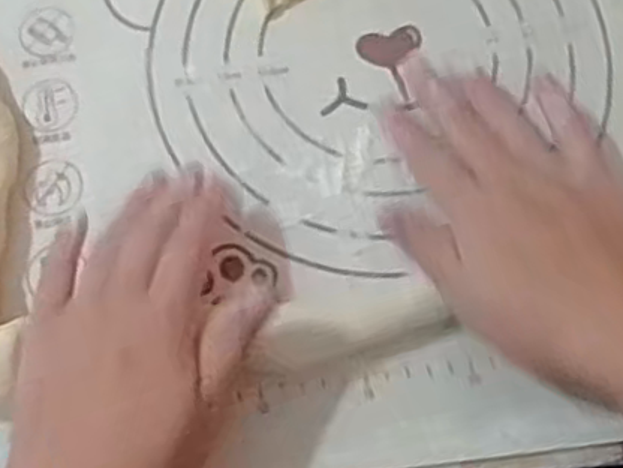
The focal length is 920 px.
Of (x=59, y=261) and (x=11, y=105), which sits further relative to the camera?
(x=11, y=105)

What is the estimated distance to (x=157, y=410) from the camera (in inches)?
13.93

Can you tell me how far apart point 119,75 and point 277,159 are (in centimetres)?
9.5

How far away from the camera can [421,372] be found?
16.88 inches

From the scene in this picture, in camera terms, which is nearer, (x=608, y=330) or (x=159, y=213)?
(x=608, y=330)

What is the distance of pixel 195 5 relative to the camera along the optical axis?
478mm

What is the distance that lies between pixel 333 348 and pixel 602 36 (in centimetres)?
21.5

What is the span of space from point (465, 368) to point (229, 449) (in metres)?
0.11

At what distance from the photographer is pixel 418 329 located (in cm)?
43.1

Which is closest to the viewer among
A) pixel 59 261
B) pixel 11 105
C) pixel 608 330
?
pixel 608 330

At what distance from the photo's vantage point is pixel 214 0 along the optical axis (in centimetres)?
47.9

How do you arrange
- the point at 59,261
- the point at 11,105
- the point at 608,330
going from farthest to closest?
the point at 11,105
the point at 59,261
the point at 608,330

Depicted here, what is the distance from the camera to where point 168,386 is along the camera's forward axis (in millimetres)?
359

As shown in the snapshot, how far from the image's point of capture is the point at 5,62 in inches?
18.45

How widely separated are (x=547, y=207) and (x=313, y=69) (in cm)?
14.2

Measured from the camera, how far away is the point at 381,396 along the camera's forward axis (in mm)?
426

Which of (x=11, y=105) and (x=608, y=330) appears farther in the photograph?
(x=11, y=105)

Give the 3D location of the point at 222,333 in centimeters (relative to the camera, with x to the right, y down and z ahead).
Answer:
(-3.6, 3.9, 36.9)

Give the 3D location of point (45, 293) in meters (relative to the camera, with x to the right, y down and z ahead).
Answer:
(-0.117, 0.026, 0.403)

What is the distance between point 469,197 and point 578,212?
0.05 metres

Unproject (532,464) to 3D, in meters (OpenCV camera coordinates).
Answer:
(0.095, 0.098, 0.418)

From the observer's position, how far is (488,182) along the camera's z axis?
1.357 feet

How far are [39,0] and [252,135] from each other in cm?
14.2
